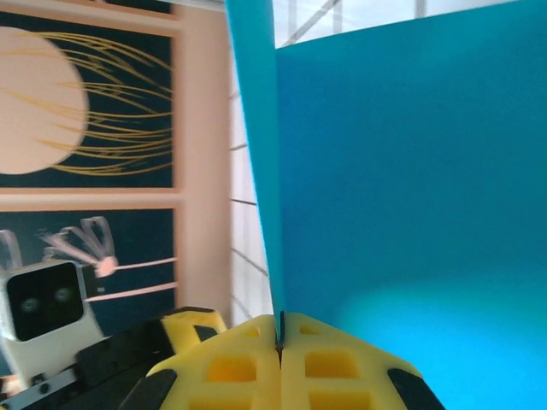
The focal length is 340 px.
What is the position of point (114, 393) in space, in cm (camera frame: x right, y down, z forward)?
(-10.3, 12.0, 21.7)

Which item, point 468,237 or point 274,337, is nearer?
point 274,337

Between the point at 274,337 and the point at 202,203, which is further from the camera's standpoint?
the point at 202,203

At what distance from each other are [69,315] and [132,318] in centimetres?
51.2

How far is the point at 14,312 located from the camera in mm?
198

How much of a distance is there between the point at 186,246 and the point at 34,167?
0.32 m

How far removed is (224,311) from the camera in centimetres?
74.0

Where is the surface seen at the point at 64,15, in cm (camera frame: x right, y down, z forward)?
(-38.3, -35.4, 61.3)

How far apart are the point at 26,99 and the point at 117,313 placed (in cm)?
43.7

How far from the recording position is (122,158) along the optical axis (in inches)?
26.02

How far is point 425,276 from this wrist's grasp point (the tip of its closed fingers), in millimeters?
94

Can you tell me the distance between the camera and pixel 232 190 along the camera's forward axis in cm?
68.7

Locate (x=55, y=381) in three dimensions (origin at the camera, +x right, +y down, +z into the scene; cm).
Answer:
(-13.4, 10.7, 20.6)

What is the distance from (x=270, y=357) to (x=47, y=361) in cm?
21.3

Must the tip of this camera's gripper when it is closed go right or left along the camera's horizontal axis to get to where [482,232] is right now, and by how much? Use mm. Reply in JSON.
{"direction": "right", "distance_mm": 92}

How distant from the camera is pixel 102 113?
2.117ft

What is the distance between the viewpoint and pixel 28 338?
0.660 feet

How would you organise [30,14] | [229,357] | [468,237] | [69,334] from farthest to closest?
[30,14]
[69,334]
[468,237]
[229,357]

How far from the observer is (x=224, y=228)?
2.384 feet

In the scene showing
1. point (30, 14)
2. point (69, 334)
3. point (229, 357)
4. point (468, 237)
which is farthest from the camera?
point (30, 14)

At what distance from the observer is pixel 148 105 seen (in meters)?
0.67

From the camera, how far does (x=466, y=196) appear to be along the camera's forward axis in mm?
153

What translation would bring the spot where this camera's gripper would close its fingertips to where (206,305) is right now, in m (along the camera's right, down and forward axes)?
(-0.147, 0.175, 0.636)

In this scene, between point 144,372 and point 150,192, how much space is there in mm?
495

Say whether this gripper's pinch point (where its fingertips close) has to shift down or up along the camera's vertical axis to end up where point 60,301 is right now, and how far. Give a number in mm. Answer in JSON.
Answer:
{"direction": "down", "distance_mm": 26}

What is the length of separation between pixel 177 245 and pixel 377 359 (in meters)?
0.68

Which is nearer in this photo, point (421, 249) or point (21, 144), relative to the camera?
point (421, 249)
